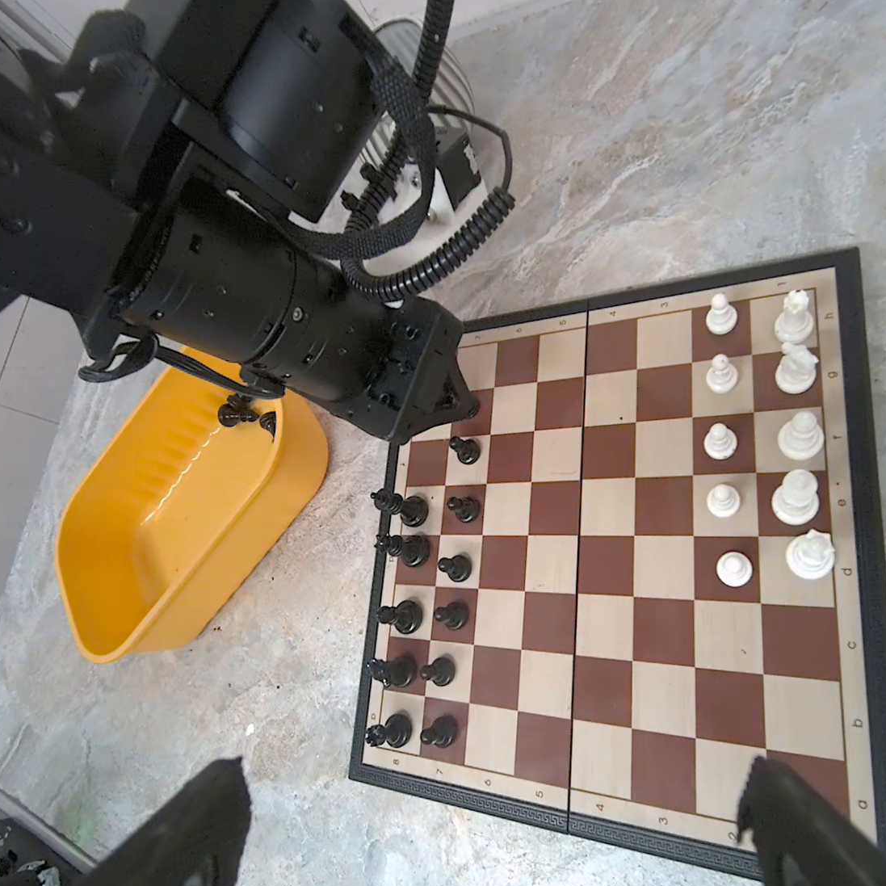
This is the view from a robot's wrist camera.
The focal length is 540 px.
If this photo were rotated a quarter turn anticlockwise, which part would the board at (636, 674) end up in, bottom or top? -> Top.
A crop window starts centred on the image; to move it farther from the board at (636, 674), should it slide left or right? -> Left.
